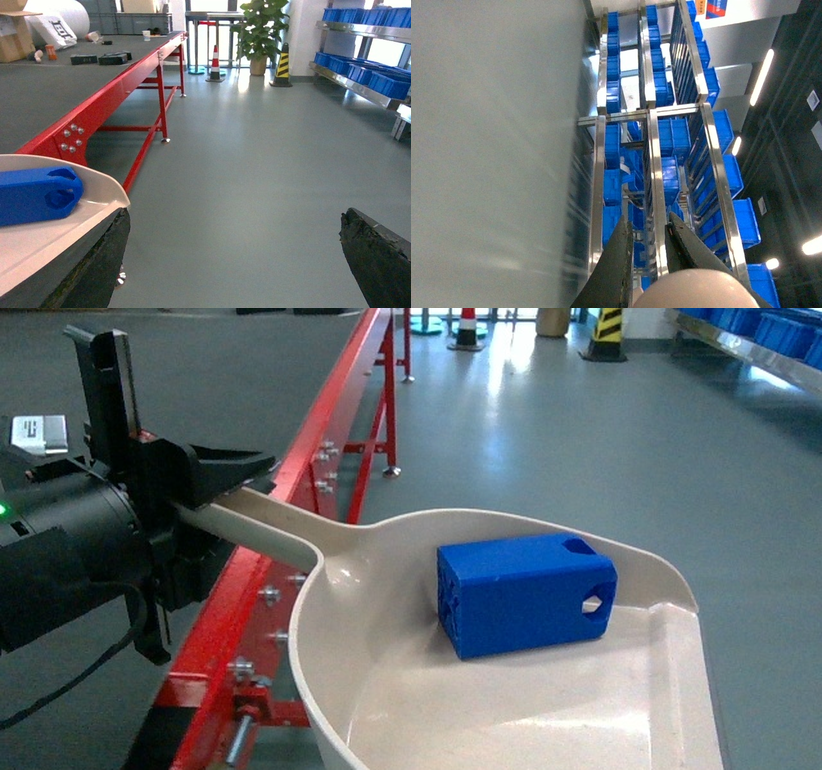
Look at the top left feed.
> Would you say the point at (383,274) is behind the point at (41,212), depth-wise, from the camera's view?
no
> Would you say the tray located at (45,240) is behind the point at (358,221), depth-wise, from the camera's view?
yes
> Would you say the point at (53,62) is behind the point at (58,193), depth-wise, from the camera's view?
yes
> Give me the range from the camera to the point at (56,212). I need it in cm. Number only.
26
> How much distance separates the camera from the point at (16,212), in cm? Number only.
25
